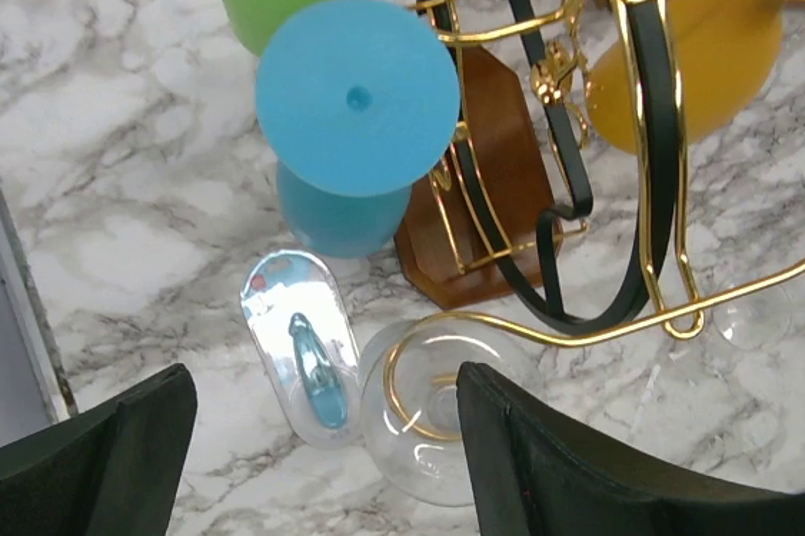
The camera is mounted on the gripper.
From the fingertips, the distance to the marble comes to 44.4 cm.
